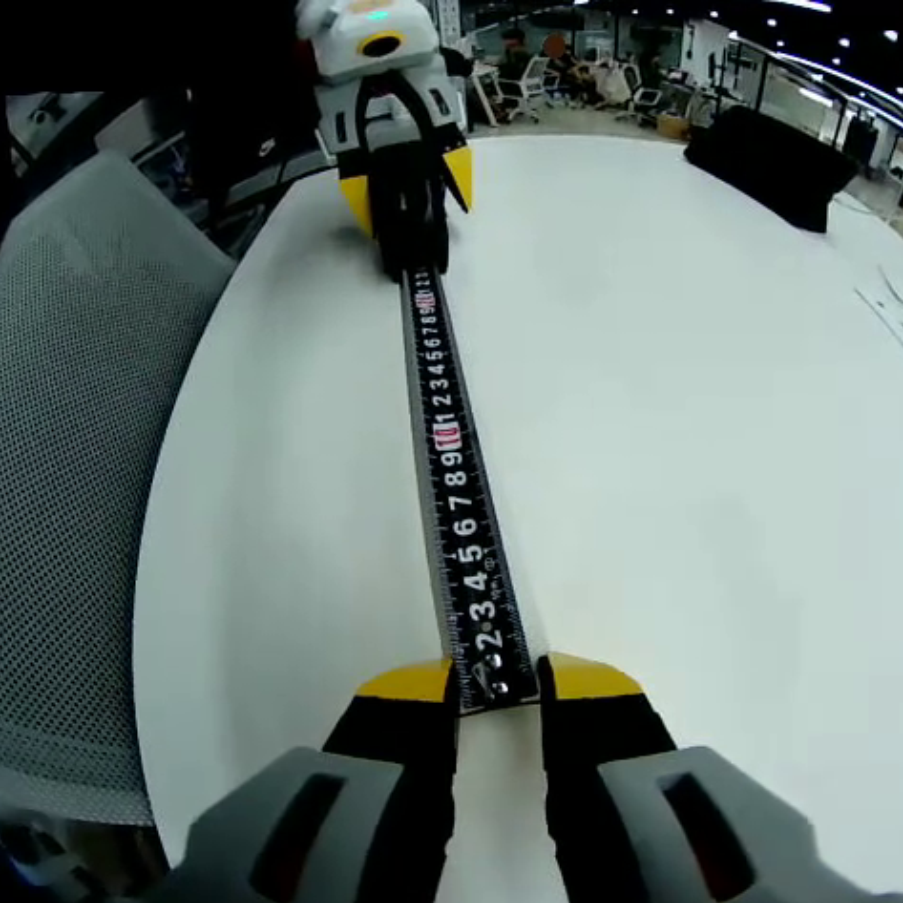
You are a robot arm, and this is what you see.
**Question:** Tell me the width of the tape measure at column 474, row 590 in the real world.
**Answer:** approx. 26 millimeters

